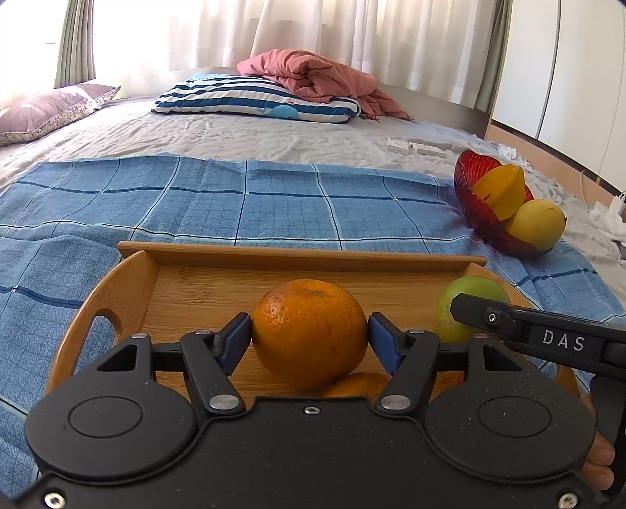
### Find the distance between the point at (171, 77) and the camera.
approx. 117.7 cm

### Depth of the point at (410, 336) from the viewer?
approx. 9.9 cm

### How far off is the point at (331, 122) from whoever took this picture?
approx. 89.6 cm

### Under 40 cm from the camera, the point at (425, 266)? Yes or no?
yes

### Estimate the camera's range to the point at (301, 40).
approx. 120.6 cm

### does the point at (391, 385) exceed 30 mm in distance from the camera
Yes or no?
yes

